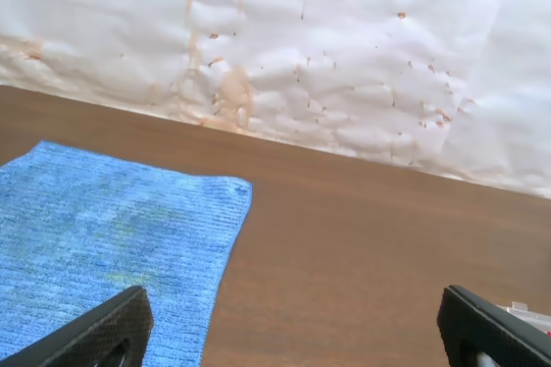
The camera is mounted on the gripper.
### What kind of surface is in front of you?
It is a flat, brown surface that looks like a tabletop.

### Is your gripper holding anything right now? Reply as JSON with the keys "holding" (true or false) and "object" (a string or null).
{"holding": false, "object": null}

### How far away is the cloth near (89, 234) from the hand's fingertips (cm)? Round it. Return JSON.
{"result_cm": 31}

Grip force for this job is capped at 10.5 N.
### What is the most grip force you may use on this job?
The most grip force I may use is 10.5 N.

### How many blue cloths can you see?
There is one blue cloth in view.

